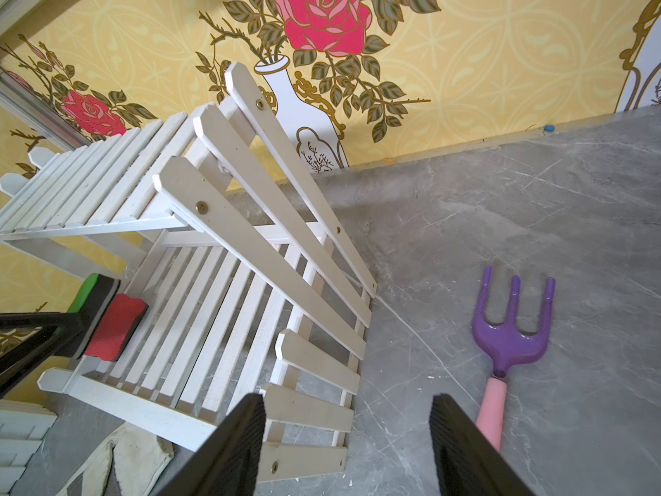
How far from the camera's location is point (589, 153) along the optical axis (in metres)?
0.37

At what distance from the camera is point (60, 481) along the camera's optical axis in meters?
0.45

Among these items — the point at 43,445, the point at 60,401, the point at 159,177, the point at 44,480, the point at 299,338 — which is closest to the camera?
the point at 159,177

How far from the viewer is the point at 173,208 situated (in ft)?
0.48

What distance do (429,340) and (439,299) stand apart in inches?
2.01

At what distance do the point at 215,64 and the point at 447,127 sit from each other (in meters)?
0.41

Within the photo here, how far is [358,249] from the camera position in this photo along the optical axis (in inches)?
17.51

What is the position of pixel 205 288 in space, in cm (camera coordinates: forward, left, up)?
(34.5, 15.1, -4.6)

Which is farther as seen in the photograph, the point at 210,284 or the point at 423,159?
the point at 423,159

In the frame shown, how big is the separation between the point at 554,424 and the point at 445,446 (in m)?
0.26

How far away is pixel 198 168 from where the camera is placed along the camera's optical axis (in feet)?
0.49

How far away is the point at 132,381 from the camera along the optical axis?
0.31 m

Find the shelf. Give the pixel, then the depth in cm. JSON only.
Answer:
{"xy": [237, 274], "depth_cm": 32.8}

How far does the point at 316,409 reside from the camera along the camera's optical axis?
247 millimetres

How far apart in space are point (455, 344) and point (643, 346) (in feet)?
0.54

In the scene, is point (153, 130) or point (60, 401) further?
point (60, 401)

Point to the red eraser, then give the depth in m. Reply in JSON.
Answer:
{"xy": [115, 328], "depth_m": 0.336}

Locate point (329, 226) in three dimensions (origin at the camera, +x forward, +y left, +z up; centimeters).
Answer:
(27.3, 0.0, 2.0)

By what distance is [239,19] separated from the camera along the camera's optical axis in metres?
0.42
